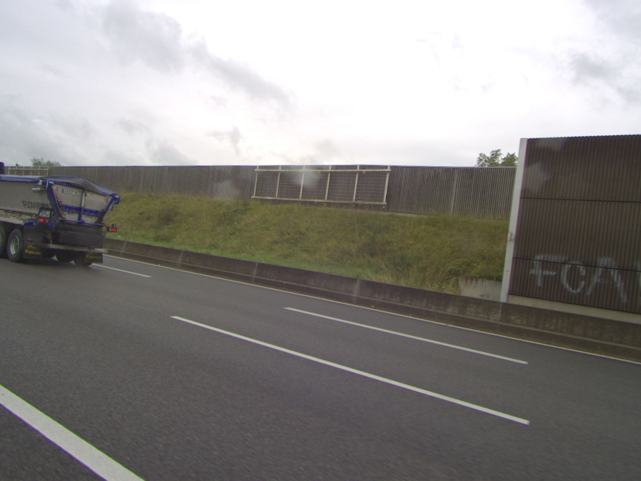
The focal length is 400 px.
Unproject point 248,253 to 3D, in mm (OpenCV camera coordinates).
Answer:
(-3898, 685, 21396)

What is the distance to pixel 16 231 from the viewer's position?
1291 cm

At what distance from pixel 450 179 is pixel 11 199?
2001 cm

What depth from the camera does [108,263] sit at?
13.7 meters

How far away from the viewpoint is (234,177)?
30.7 m

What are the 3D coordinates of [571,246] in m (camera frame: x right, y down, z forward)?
(8.07, 0.19, 12.69)

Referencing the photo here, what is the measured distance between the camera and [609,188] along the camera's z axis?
1227 cm

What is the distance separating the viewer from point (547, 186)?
13.2 m

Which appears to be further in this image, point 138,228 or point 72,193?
point 138,228

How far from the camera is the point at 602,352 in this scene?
419 inches

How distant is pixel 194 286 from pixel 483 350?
8.95 metres

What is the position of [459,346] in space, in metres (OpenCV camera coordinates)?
(3.02, 2.22, 8.53)

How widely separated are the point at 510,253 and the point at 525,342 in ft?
12.6

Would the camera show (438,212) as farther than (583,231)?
Yes

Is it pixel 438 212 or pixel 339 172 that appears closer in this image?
pixel 438 212

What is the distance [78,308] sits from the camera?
277 inches

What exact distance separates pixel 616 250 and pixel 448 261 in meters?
6.22

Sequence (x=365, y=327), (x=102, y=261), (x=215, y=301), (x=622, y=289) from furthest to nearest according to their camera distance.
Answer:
(x=102, y=261), (x=622, y=289), (x=215, y=301), (x=365, y=327)

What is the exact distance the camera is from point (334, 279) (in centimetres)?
1543

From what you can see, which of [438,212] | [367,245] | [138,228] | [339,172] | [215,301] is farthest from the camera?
[138,228]

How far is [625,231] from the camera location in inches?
474

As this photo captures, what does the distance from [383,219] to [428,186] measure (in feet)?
10.7

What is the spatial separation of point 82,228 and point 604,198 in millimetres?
16223
